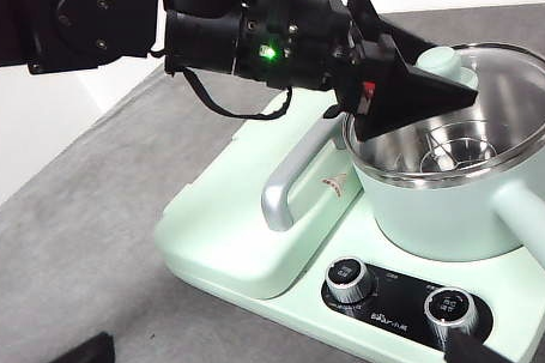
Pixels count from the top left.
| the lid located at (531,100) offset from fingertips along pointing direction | 28.3cm. |
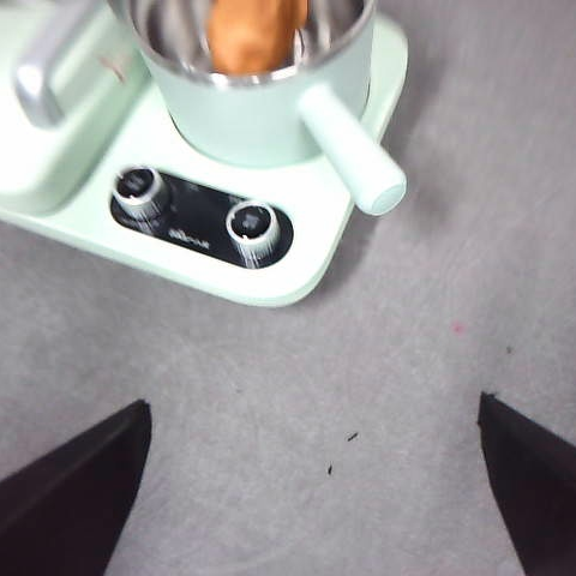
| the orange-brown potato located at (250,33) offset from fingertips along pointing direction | 26.4cm. |
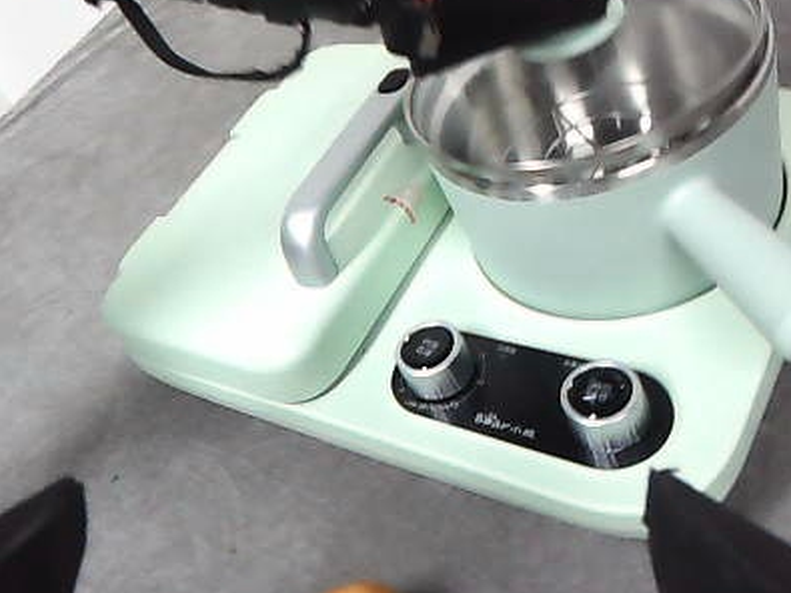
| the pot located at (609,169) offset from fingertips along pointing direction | 23.6cm. |
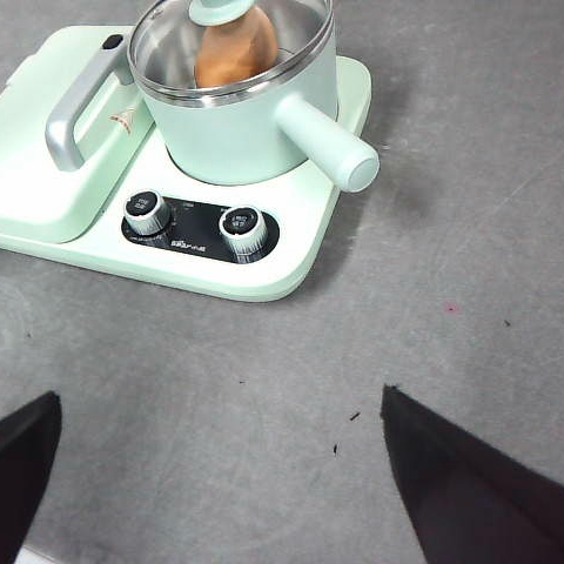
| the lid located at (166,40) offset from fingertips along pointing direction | 35.1cm. |
